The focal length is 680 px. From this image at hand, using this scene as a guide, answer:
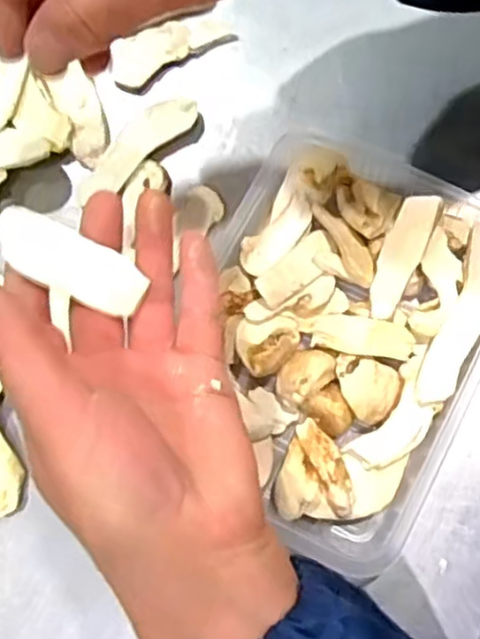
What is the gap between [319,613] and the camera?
0.21 meters

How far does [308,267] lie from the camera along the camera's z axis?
32.5cm

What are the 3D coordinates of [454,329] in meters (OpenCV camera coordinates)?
(0.101, 0.005, 0.308)

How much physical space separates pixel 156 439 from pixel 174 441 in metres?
0.02

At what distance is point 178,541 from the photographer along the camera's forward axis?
21.2 centimetres

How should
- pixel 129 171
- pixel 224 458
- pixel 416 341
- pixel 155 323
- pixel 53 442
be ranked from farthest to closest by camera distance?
pixel 129 171, pixel 416 341, pixel 155 323, pixel 224 458, pixel 53 442

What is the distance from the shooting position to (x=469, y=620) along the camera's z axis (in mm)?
286

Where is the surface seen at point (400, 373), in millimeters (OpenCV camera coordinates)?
(75, 25, 308)

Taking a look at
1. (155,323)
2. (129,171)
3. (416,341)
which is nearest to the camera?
(155,323)

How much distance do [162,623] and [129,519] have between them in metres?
0.04

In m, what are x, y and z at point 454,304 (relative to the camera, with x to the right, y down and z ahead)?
(0.102, -0.007, 0.312)

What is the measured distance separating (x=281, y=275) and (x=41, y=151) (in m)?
0.14

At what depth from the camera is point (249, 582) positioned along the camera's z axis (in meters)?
0.22

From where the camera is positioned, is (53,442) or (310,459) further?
(310,459)

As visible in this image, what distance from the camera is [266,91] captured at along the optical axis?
371 millimetres

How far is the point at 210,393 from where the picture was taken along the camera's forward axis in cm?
25.4

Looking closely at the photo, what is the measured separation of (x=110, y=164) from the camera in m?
0.36

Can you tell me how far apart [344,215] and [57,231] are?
135 millimetres

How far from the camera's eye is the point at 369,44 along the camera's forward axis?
36.8cm

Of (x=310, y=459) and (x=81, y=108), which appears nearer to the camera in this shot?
(x=310, y=459)

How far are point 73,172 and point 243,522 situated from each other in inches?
8.59

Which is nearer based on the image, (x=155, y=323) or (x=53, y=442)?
(x=53, y=442)

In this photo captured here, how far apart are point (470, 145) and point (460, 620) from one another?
0.769 ft
